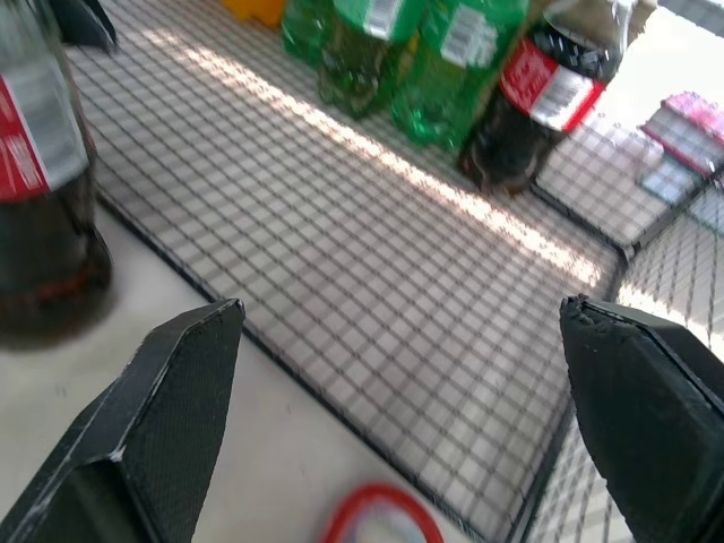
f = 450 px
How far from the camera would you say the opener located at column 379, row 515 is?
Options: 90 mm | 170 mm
170 mm
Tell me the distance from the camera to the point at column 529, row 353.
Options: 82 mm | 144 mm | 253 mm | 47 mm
253 mm
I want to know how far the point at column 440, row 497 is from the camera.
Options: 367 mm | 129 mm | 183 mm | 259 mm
183 mm
